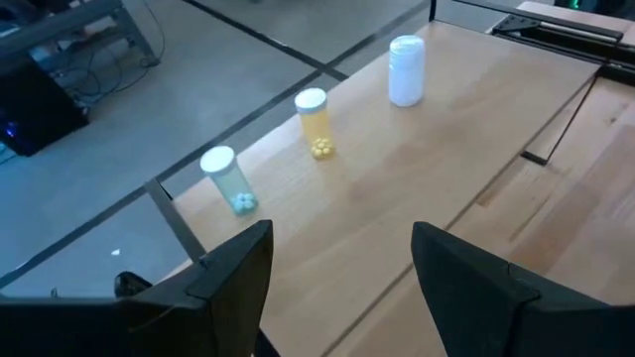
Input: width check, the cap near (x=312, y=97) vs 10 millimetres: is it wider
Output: yes
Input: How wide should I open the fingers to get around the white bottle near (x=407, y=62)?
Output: 32 millimetres
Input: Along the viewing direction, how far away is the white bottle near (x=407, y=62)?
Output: 295 millimetres
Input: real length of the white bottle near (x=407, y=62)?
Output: 66 millimetres
